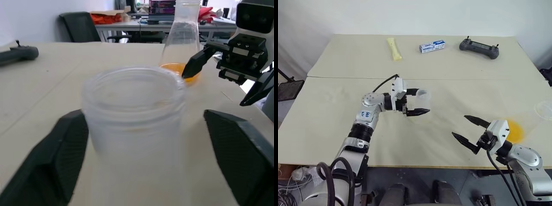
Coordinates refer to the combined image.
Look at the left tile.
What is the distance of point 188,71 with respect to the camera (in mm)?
238

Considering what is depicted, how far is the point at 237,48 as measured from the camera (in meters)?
0.23

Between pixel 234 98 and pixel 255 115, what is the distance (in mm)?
53

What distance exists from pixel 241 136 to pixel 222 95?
0.964ft

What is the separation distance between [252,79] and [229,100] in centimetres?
8.5

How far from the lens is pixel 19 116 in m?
0.27

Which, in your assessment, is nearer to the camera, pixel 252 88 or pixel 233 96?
pixel 252 88

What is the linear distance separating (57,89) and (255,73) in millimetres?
355

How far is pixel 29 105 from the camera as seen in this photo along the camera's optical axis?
0.995 ft

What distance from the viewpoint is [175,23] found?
0.33 metres

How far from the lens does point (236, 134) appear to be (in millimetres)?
70

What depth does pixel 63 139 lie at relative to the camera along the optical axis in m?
0.06

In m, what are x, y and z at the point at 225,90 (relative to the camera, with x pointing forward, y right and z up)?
(0.346, 0.184, 0.028)

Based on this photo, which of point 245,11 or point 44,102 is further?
point 44,102

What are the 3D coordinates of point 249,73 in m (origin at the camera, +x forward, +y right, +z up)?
(0.237, 0.161, 0.044)

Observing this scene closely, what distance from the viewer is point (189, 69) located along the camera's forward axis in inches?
9.29

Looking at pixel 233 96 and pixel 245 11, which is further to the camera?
pixel 233 96
